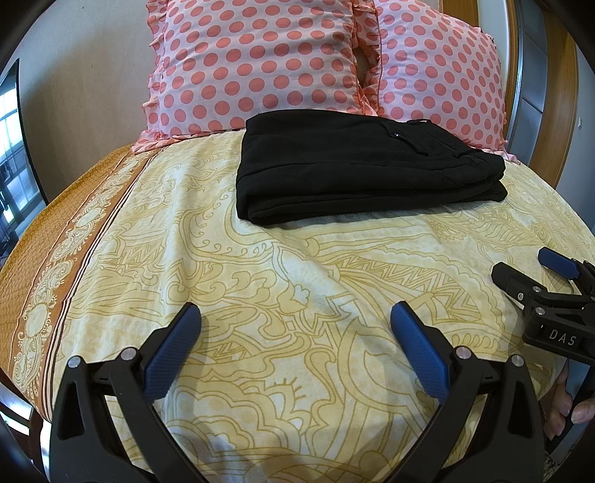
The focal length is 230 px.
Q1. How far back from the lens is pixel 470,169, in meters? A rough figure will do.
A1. Looks like 0.19 m.

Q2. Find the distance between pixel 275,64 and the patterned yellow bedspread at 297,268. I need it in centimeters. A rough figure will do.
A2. Close to 39 cm.

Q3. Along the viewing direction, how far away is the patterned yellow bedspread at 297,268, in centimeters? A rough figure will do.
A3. 13 cm or so.

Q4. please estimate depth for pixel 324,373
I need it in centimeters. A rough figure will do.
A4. Depth: 9 cm.

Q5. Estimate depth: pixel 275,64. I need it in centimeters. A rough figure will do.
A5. Depth: 32 cm.

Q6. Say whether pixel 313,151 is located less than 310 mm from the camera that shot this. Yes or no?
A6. yes

